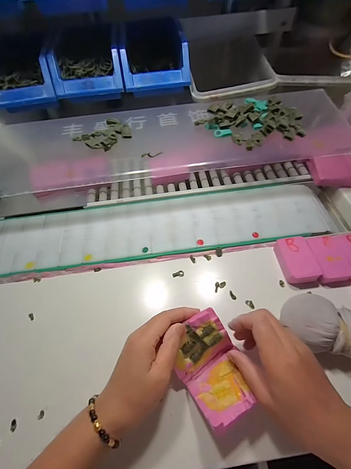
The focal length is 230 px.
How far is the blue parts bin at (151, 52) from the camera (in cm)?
46.6
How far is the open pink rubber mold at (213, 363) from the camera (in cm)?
27.2
